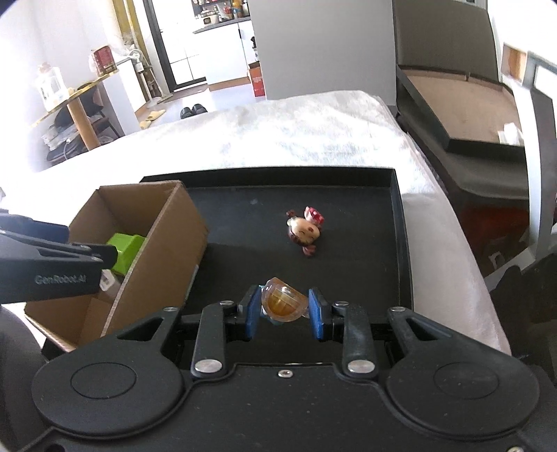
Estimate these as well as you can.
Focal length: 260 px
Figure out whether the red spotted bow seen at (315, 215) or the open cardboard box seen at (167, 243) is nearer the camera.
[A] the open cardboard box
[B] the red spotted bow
A
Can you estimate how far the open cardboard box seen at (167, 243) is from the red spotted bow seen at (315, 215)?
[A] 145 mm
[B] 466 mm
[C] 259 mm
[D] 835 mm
A
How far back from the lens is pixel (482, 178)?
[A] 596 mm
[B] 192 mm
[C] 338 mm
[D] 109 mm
C
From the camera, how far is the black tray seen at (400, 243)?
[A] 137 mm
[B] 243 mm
B
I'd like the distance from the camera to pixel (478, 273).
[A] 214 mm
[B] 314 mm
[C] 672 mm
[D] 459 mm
A
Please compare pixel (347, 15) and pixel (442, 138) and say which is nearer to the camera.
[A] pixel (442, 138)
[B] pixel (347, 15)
A
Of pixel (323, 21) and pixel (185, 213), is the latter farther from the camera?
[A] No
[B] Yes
A
